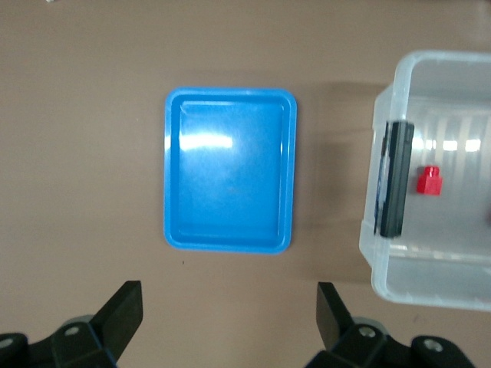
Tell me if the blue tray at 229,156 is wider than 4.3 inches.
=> yes
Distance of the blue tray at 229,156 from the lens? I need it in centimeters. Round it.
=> 63 centimeters from the camera.
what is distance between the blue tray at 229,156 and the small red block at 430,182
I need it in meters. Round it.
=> About 0.40 meters, straight-line.
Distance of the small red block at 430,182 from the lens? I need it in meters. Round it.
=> About 0.57 meters from the camera.
